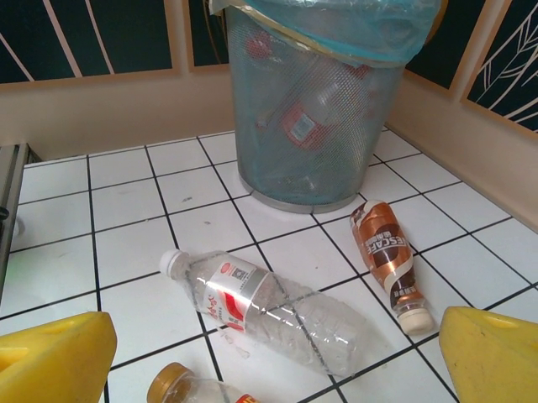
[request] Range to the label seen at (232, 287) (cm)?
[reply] around 32.3cm
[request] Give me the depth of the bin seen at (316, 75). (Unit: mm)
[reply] around 334mm
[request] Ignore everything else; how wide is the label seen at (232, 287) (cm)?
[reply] around 4.9cm
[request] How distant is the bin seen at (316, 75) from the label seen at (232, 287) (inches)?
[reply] around 9.0in
